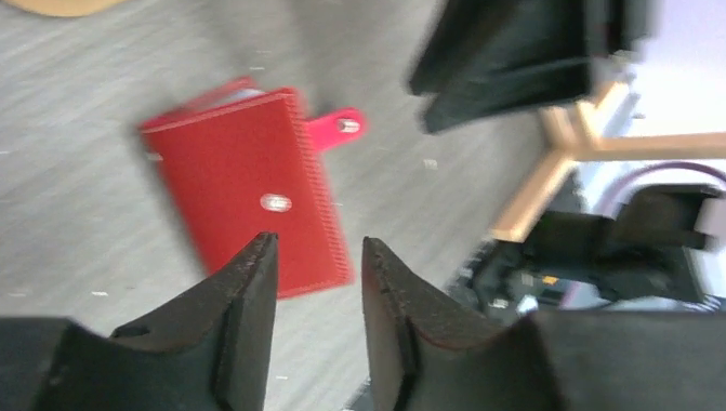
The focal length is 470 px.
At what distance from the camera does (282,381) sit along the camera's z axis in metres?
0.29

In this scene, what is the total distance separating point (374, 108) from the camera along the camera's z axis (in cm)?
33.0

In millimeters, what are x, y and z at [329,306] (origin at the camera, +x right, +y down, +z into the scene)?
(-23, 67, 314)

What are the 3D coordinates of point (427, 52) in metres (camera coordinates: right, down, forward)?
(0.033, -0.079, 0.240)

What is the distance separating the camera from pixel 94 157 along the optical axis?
212 millimetres

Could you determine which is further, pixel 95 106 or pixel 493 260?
pixel 493 260

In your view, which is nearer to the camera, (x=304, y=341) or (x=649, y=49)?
(x=304, y=341)

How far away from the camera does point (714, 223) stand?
34.0cm

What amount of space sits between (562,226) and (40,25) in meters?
0.41

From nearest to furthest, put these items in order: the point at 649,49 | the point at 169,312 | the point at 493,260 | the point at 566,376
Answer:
1. the point at 566,376
2. the point at 169,312
3. the point at 493,260
4. the point at 649,49

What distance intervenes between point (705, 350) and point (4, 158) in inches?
9.34

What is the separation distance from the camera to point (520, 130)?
457 mm

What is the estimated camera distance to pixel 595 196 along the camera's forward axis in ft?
1.83

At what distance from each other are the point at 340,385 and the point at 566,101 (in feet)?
0.75

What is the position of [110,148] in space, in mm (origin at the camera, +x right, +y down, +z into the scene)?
(-122, -28, 216)

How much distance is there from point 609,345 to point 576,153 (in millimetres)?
485

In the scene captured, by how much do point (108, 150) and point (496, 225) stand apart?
332 millimetres

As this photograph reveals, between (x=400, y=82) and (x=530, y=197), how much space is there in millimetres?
184

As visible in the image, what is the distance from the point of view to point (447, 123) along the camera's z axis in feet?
0.76

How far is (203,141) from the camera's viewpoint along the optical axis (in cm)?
21.1

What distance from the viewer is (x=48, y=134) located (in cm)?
19.8

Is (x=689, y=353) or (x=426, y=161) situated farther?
(x=426, y=161)

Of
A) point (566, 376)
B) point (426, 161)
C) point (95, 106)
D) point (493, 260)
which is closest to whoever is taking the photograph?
point (566, 376)
